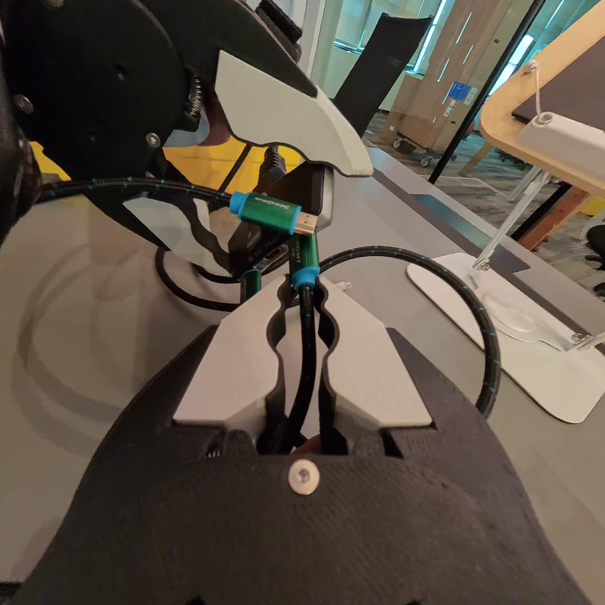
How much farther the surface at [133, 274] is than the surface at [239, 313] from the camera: 12.6 cm.
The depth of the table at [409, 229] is 42.9 cm.
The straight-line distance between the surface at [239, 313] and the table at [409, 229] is 40.8 cm.
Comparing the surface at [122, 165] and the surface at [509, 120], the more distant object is the surface at [509, 120].
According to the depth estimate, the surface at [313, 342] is 11.5 cm from the camera.
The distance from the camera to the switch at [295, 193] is 14.1 cm.
